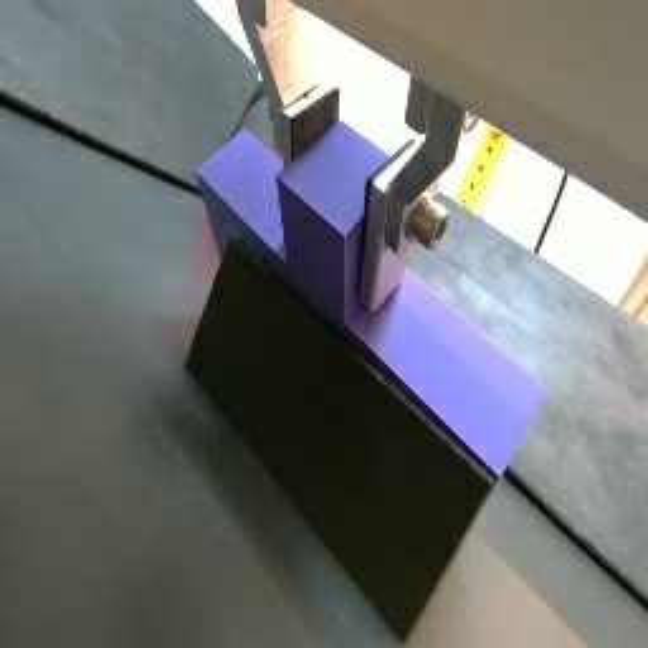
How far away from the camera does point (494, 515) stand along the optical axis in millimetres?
246

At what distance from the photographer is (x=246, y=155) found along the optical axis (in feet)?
0.605

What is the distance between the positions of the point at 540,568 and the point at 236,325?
0.203 m

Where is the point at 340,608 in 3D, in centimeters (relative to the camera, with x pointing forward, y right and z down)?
(12.1, 0.7, 6.5)

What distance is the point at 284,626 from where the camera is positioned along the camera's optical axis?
0.344 feet

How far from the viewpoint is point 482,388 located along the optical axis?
0.130 m

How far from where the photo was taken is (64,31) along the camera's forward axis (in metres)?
0.355

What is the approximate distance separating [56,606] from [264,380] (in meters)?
0.086

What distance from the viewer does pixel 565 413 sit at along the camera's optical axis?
33.6 cm

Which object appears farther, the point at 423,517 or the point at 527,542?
the point at 527,542

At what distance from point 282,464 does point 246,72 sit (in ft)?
1.830

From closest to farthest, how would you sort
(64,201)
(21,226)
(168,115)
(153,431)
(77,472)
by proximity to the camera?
(77,472) → (153,431) → (21,226) → (64,201) → (168,115)

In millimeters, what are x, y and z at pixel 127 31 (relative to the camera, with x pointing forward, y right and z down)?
(415, -199, -234)

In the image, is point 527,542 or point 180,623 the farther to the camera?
point 527,542

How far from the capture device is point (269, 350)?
0.503 feet

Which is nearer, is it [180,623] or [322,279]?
[180,623]

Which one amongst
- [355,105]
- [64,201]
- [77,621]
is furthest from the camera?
[355,105]

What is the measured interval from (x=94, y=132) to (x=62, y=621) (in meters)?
0.380

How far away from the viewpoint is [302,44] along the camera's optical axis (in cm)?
12.3

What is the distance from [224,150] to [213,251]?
0.164 meters

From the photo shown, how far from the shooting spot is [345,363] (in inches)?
5.40

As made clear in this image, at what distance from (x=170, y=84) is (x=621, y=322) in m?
0.516

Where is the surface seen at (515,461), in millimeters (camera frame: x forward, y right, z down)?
(319, 161, 82)
